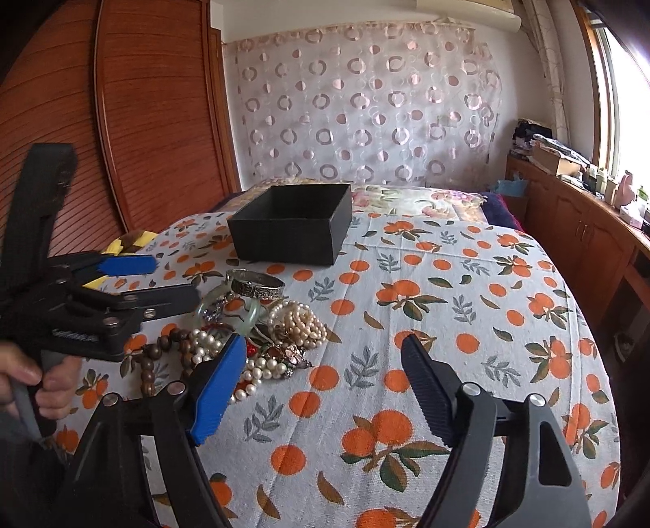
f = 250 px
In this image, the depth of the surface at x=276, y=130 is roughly 195.1 centimeters.
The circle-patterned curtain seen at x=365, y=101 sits 164.9 centimeters from the camera.
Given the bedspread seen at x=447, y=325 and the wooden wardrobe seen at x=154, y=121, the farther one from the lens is the wooden wardrobe.
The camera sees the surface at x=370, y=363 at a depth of 17.5 centimeters.
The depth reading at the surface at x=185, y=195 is 104.2 centimeters.
